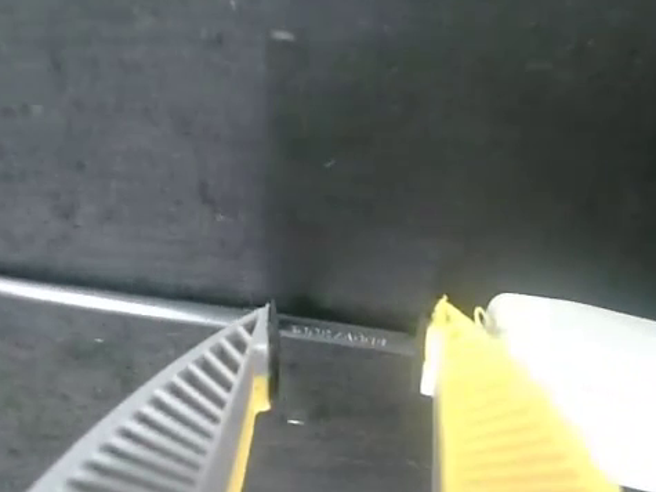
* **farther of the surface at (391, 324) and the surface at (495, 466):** the surface at (391, 324)
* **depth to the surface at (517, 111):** 11.1 cm
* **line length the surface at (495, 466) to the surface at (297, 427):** 6.6 cm
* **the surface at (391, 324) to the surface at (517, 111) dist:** 4.9 cm
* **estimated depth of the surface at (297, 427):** 14.3 cm
